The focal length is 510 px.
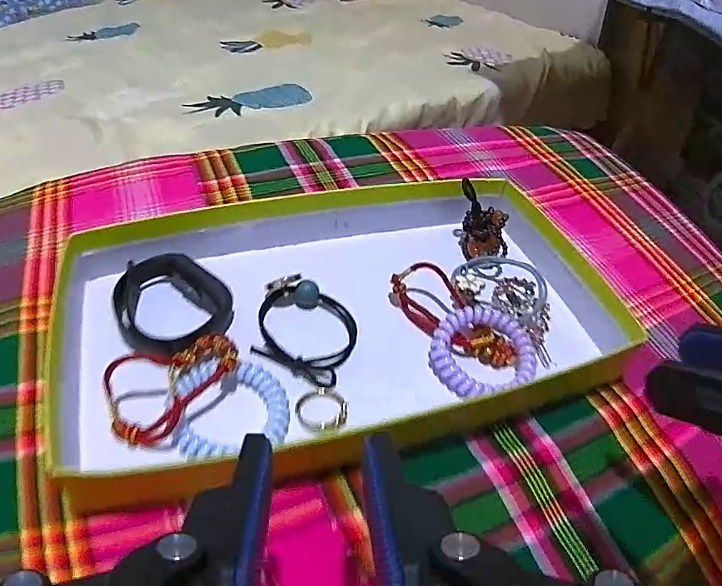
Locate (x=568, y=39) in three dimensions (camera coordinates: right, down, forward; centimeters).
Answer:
(53.2, -63.7, 110.3)

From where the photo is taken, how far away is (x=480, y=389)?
234mm

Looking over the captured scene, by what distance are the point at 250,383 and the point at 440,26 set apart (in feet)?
3.78

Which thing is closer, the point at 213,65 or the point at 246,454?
the point at 246,454

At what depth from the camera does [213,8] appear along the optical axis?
41.89 inches

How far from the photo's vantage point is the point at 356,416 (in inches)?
8.68

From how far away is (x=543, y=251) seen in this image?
0.31 meters

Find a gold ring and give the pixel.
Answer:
[322, 410]

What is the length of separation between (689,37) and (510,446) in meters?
1.14

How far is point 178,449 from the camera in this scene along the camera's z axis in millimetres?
196

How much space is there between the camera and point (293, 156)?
38.2cm

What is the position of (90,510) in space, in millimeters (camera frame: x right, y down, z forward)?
(-105, 85, 168)

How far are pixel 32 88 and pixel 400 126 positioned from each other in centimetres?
60.4

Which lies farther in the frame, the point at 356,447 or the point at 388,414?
the point at 388,414

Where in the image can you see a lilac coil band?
(481, 354)

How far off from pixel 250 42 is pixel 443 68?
355mm

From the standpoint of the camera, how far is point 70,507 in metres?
0.17

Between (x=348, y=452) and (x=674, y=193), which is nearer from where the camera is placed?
(x=348, y=452)

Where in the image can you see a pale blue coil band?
(231, 410)

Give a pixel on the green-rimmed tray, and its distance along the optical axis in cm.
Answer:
[573, 256], 28.4 cm

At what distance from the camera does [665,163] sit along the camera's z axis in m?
1.15
